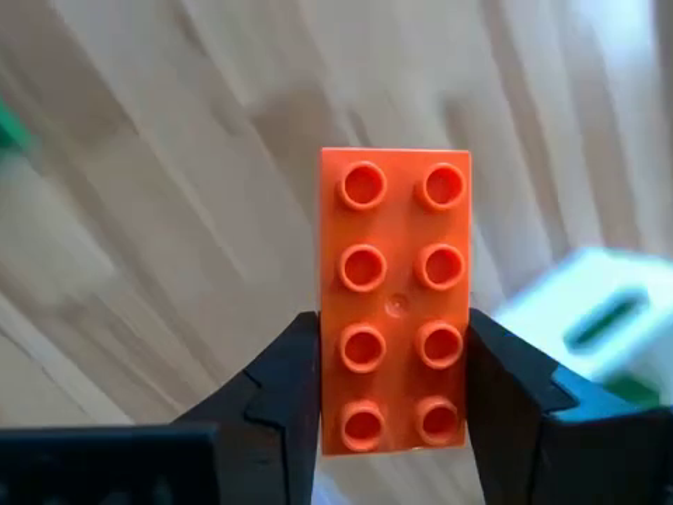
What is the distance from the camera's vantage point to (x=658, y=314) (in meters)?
0.246

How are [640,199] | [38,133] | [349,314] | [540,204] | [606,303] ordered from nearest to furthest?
1. [349,314]
2. [38,133]
3. [606,303]
4. [540,204]
5. [640,199]

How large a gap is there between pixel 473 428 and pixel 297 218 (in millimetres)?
168

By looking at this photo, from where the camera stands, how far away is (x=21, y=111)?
0.181m

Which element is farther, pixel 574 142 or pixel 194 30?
pixel 574 142

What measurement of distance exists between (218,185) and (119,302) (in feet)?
0.239

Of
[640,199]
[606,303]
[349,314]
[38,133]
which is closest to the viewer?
[349,314]

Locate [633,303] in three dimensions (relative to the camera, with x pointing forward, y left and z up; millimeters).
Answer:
(264, -175, -30)

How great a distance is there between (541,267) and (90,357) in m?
0.283

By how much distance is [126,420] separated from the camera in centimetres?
23.8

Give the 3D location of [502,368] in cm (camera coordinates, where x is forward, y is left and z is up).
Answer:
(7.5, -2.8, -1.9)

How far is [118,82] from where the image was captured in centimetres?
19.0

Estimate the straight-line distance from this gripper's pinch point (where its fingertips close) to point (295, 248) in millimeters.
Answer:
141

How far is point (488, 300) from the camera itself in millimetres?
307

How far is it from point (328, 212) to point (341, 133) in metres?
0.151

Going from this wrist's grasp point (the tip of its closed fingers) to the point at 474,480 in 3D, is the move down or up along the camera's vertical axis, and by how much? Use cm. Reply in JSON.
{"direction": "down", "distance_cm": 16.4}

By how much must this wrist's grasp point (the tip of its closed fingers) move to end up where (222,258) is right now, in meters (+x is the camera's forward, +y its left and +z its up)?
(0.121, 0.069, 0.016)

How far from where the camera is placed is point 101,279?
0.695 ft

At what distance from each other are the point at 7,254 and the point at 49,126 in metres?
0.058

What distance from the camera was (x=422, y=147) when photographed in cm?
25.4

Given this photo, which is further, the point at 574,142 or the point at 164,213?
the point at 574,142

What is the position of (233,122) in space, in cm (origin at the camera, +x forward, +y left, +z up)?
(21.2, 4.8, 6.0)

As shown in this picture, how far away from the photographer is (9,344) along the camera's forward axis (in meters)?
0.205

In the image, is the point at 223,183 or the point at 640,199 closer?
the point at 223,183

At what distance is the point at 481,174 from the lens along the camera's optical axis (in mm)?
275

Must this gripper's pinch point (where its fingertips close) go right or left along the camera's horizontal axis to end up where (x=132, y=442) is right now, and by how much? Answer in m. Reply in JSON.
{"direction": "left", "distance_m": 0.028}

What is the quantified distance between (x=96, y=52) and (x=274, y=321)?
152mm
